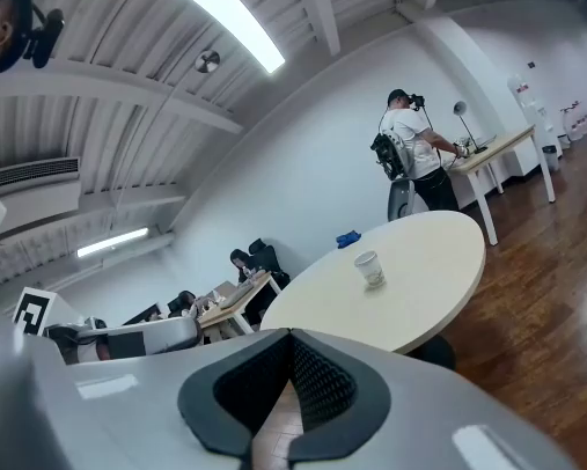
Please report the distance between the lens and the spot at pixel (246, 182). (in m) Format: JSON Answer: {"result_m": 2.50}
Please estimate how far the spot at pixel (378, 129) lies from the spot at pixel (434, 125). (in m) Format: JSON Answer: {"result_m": 0.70}
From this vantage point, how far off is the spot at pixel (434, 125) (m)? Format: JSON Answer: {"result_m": 1.55}
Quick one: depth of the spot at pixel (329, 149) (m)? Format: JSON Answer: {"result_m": 2.04}
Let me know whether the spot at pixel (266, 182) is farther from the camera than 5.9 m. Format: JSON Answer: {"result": false}
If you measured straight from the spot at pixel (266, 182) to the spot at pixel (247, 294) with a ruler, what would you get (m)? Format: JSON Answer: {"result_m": 1.56}
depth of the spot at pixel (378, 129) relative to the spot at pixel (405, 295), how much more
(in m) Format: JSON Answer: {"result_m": 1.44}
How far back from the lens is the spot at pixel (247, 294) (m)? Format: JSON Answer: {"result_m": 1.52}
